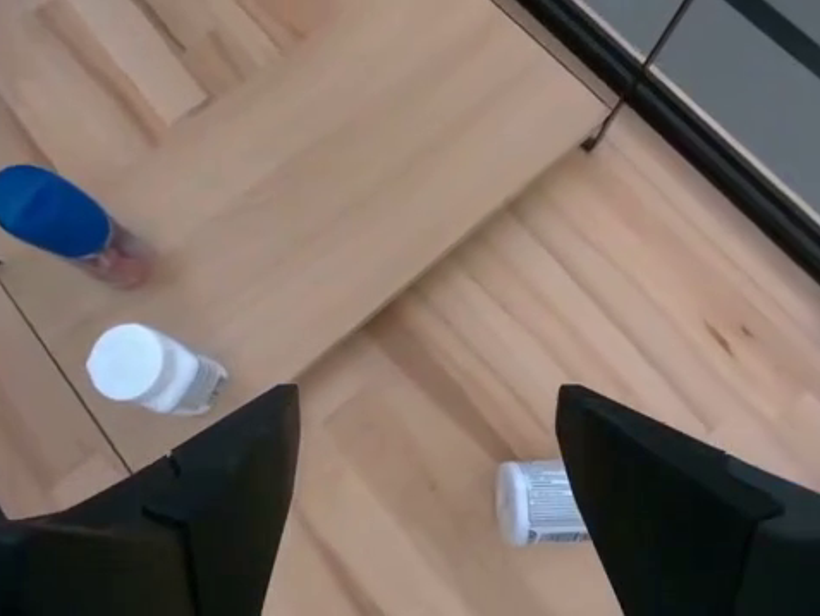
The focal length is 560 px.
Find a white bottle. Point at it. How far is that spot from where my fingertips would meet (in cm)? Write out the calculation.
Where the fingertips would meet: at (436, 407), depth: about 10.9 cm
White bottle: at (542, 501), depth: about 32.4 cm
Forward = object depth - fingertip depth = 32.4 - 10.9 = 21.5 cm
Right of the fingertips: about 8.3 cm
Down from the fingertips: about 9.2 cm
Total distance = sqrt(forward^2 + right^2 + down^2) = sqrt(21.5^2 + 8.3^2 + 9.2^2) = 24.8 cm
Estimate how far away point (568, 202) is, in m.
0.424
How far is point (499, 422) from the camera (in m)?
0.390
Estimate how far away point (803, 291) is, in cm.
40.1
